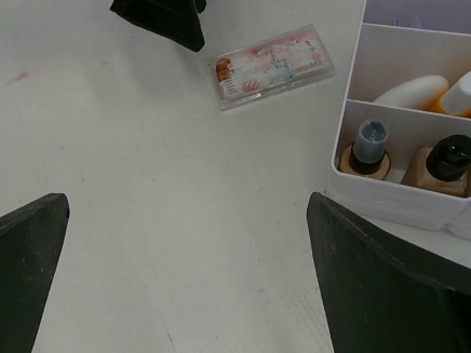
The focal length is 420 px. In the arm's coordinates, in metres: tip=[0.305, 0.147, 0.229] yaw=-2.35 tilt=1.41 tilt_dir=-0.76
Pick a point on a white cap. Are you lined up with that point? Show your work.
White cap: pixel (463, 87)
Going straight down, the gripper lands at: (238, 312)
Error right in the picture ≈ 0.152 m
Error up in the picture ≈ 0.104 m
Picture right, in the arm's axes = (cos(yaw), sin(yaw)) = (cos(-2.35), sin(-2.35)) = (-0.703, -0.711)
Picture up, in the arm's axes = (-sin(yaw), cos(yaw)) = (0.711, -0.703)
Move = error right × picture right + error up × picture up = 0.152 × (-0.703, -0.711) + 0.104 × (0.711, -0.703) = (-0.033, -0.181) m
Goal = tip + move = (0.305, 0.147) + (-0.033, -0.181) = (0.272, -0.034) m
Distance to move = √((-0.033)² + (-0.181)²) = 0.184 m
Lined up (within 0.02 m)? 0.184 ≥ 0.02, so no
